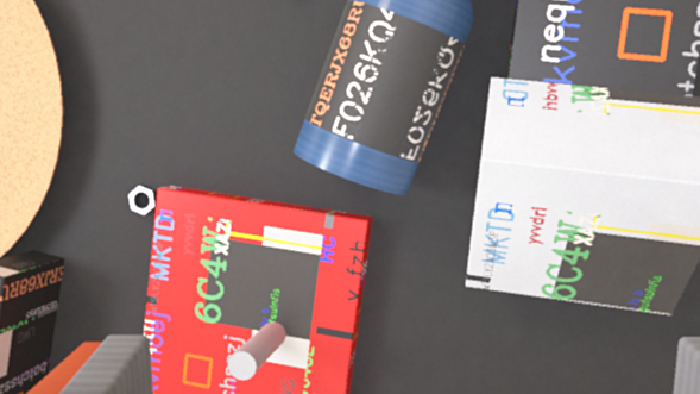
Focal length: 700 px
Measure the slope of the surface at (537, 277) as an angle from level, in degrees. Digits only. 41
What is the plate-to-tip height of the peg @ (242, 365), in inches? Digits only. 2
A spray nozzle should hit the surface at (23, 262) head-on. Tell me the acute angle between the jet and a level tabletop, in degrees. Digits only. 0
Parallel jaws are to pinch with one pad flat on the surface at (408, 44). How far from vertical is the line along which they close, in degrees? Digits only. 17
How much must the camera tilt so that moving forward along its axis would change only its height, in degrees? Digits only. 12
